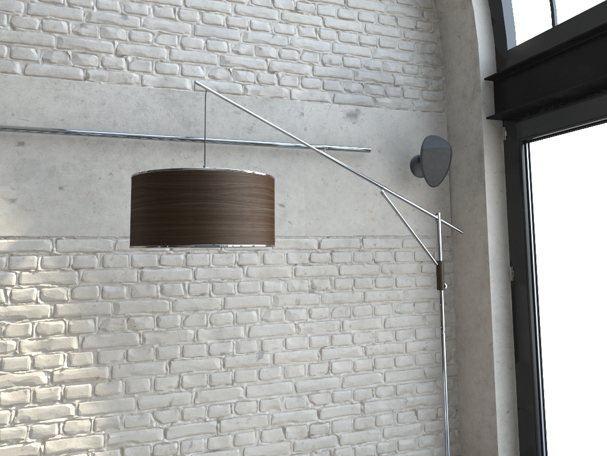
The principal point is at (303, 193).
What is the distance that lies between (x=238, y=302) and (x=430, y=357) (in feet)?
4.05

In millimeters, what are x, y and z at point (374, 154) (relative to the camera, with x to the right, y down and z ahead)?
(428, -240, 3171)

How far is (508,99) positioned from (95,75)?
7.39 feet

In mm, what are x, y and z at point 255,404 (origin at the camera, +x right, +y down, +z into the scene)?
(-253, 1115, 2778)

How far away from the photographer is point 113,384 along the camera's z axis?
255 cm

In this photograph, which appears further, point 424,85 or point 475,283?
point 424,85

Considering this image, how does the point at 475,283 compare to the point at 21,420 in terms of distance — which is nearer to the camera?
the point at 21,420

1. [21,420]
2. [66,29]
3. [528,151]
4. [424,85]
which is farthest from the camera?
[424,85]

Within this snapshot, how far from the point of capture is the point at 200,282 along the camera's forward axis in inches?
108

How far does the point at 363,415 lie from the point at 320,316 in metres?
0.62

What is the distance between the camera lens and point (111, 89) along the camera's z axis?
269 centimetres

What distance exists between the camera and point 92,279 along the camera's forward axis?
2.57 meters

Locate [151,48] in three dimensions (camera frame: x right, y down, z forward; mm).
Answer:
(-807, -770, 2783)

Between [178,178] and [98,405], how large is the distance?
1.40 m

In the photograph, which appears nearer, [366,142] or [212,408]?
[212,408]

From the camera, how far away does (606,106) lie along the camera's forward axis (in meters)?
2.43

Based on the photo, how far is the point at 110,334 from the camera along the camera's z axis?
258cm

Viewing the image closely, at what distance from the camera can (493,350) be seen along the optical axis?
115 inches

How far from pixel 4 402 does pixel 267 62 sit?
7.04 ft

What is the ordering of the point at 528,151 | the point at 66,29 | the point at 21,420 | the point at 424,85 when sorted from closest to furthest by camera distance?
the point at 21,420 < the point at 66,29 < the point at 528,151 < the point at 424,85

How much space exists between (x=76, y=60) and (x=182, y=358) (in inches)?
63.0

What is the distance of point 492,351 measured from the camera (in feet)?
9.58

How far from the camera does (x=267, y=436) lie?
9.11 ft
